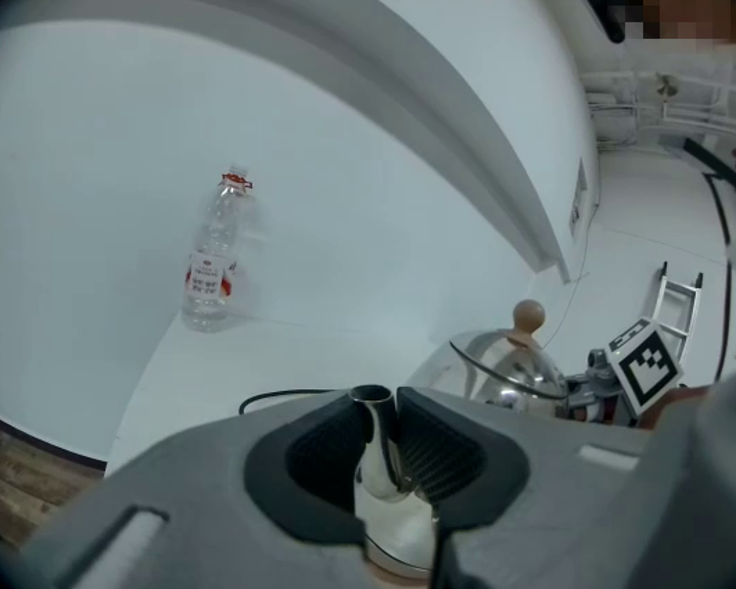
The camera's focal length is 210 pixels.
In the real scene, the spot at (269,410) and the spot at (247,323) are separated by 43.2 cm, point to point.
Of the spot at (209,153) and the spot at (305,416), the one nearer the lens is the spot at (305,416).
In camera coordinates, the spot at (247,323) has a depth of 44.5 cm.
